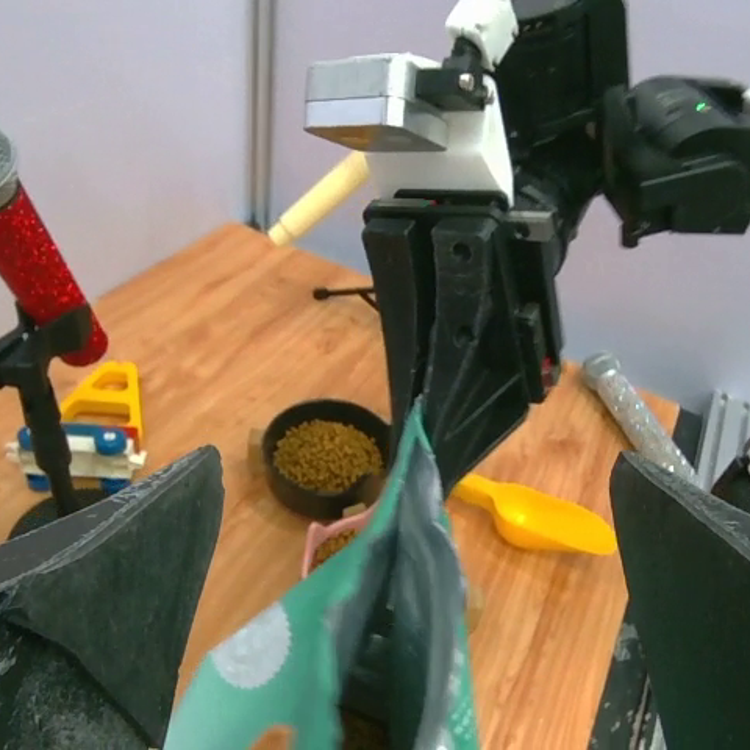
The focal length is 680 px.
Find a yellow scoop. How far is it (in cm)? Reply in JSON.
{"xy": [541, 522], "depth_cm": 63.4}
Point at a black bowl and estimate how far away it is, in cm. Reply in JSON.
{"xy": [321, 507], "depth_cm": 62.0}
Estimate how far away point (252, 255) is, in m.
0.970
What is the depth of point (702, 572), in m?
0.101
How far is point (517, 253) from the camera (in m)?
0.266
